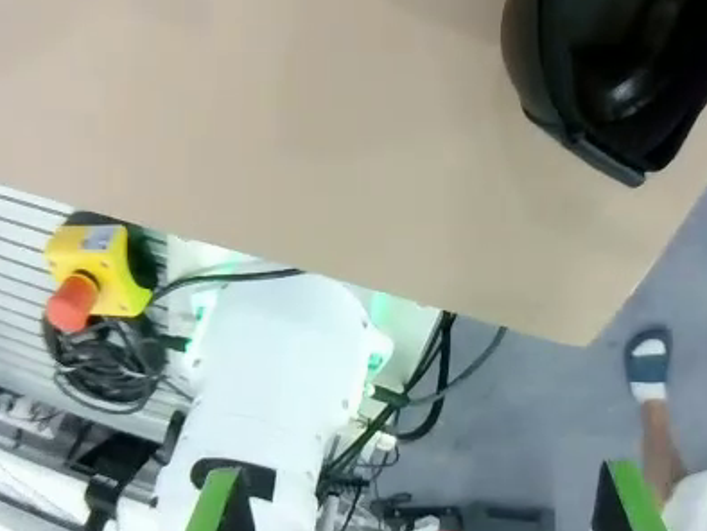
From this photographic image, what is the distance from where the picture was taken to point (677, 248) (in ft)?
4.43

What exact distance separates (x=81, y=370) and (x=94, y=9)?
0.51m

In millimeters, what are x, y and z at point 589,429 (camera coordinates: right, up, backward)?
(718, -502, -1866)

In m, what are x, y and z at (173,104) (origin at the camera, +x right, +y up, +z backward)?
(-0.088, 0.078, -0.305)

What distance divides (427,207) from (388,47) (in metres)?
0.09

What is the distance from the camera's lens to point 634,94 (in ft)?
0.62

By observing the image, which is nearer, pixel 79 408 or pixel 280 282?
pixel 280 282

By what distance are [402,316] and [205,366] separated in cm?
17.1

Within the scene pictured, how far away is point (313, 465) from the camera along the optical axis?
44.9 cm

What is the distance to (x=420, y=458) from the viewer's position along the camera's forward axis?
6.986 feet

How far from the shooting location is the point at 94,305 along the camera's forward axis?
20.73 inches

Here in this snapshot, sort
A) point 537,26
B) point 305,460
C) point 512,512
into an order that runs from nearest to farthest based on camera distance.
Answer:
point 537,26, point 305,460, point 512,512

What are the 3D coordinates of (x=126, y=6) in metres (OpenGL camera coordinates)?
(-0.105, 0.118, -0.271)

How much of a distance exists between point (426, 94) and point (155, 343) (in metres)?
0.46

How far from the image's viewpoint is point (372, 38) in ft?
0.86

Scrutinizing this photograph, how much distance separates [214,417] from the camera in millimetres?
462

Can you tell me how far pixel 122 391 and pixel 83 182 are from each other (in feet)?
1.37

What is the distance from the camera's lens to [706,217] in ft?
4.20

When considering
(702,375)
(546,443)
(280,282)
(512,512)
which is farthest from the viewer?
(512,512)

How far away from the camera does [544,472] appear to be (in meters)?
2.08

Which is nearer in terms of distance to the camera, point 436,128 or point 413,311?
point 436,128

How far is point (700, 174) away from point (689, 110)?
0.12m
